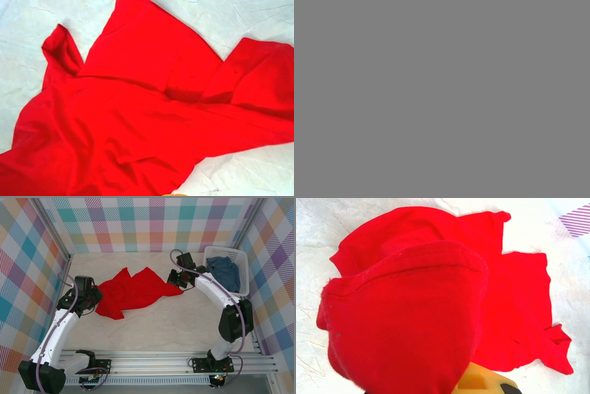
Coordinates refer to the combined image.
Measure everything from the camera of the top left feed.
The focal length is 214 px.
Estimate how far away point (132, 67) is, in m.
0.292
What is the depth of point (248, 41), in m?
0.221
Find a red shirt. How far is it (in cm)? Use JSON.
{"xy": [135, 124], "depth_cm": 29.0}
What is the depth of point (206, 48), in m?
0.243
